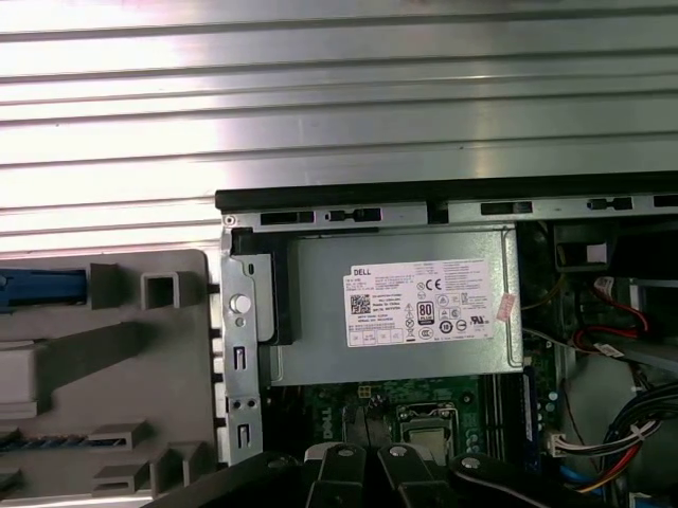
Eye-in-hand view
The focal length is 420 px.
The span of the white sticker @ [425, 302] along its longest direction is 8 cm.
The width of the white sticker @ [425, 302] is 4 cm.
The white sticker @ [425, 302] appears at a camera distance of 22 cm.
